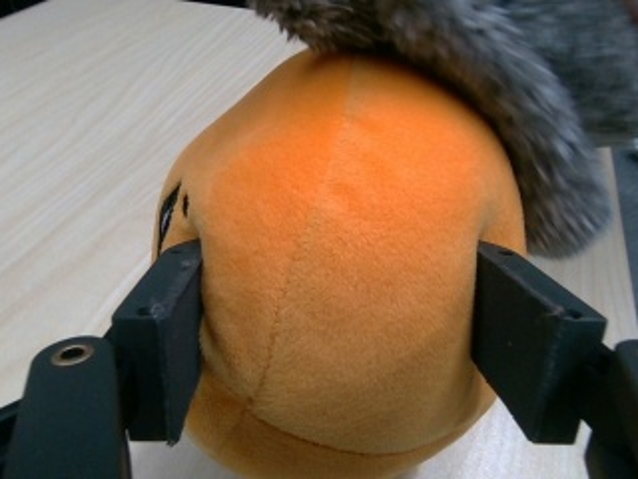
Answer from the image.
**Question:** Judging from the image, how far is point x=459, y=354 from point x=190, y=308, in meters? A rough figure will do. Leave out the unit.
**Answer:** 0.05

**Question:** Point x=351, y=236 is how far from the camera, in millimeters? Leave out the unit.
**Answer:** 74

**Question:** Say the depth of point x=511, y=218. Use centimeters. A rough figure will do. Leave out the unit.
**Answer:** 10

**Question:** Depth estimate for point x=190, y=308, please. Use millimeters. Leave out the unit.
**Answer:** 75

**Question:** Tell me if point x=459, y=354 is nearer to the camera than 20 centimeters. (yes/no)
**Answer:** yes

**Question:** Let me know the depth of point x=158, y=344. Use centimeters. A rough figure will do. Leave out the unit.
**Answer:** 6

